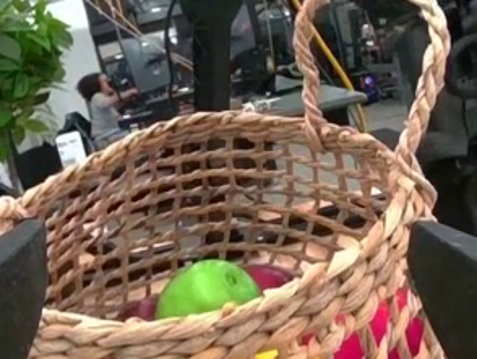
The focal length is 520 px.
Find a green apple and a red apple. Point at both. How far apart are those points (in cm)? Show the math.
Green apple: at (211, 285), depth ~ 38.5 cm
Red apple: at (268, 275), depth ~ 46.1 cm
Difference in the image plane ~ 5.4 cm
Depth difference = 46.1 - 38.5 = 7.6 cm
Distance = sqrt(difference in the image plane**2 + depth difference**2) = sqrt(5.4**2 + 7.6**2) = 9.3 cm
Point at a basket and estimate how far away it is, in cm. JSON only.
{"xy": [250, 187], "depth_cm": 46.4}
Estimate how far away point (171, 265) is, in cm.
46.9
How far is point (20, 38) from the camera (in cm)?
58.9
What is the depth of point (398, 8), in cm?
45.9
